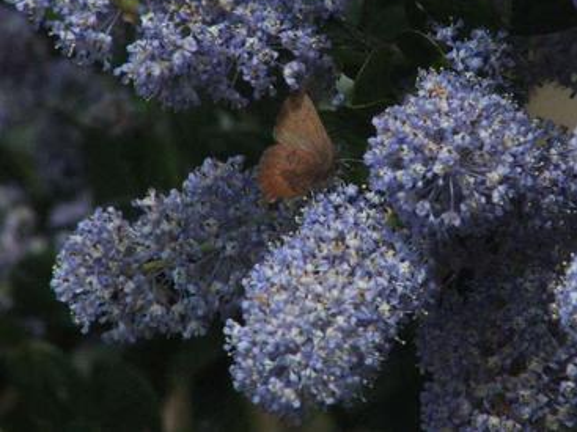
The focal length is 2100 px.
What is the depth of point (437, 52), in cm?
38.2
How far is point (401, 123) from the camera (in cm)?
35.6
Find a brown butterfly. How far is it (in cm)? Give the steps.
Location: (296, 153)
Opposite edges: (285, 198), (308, 96)
Size in the image = sqrt((308 - 285)**2 + (198 - 96)**2) = 105 px
Real size ~ 1.8 cm
Distance = focal length * real size / size in the image = 2100 * 1.8 / 105 = 36.0 cm
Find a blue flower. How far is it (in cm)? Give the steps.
Location: (326, 305)
Opposite edges: (260, 404), (387, 211)
Size in the image = sqrt((387 - 260)**2 + (404 - 211)**2) = 231 px
Real size ~ 3.9 cm
Distance = focal length * real size / size in the image = 2100 * 3.9 / 231 = 35.5 cm
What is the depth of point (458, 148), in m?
0.352
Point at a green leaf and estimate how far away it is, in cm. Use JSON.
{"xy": [452, 0], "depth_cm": 37.4}
